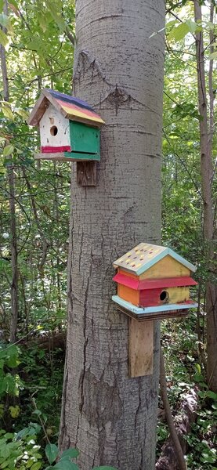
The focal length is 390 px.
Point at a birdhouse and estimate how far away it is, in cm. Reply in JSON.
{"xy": [151, 296], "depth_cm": 96.1}
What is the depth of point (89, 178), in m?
1.038
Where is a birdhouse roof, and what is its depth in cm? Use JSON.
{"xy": [147, 258], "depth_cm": 92.6}
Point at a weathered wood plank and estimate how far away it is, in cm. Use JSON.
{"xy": [140, 348], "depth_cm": 102.8}
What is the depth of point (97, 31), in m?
1.028
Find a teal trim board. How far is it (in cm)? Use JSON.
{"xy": [152, 309], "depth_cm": 95.0}
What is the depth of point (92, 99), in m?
1.043
